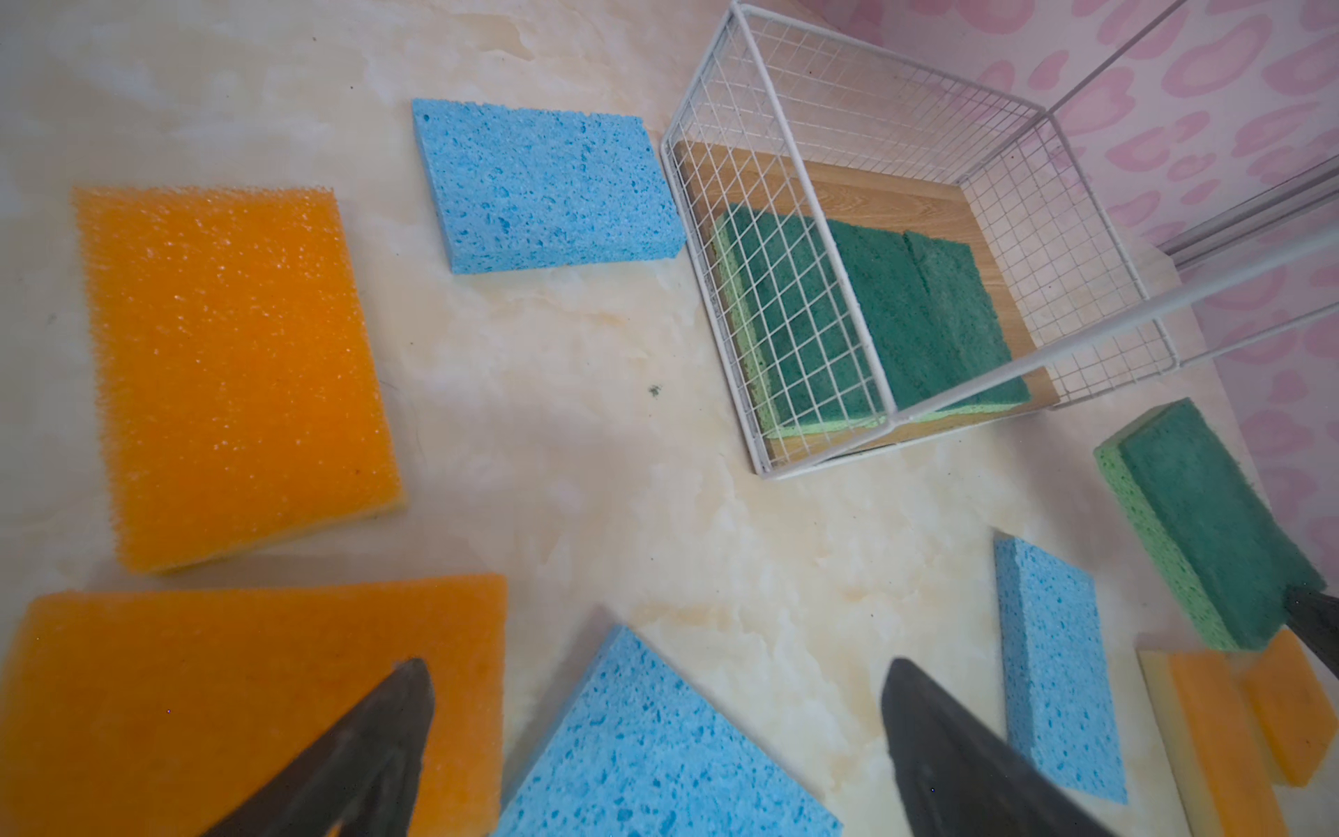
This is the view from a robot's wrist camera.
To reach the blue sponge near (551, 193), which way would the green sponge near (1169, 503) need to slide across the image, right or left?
left

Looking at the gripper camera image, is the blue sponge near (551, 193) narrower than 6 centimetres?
no

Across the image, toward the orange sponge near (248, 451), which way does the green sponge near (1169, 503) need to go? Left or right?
left

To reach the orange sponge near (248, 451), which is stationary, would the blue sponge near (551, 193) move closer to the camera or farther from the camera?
closer

